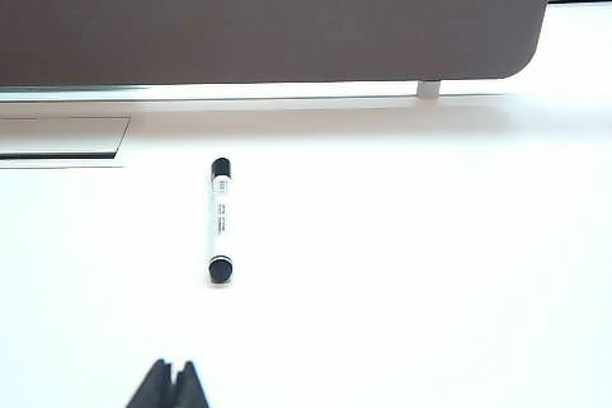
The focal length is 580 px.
Query: How far is the black cap at pixel (221, 168) from my fingertips? Round it.
Result: About 15 inches
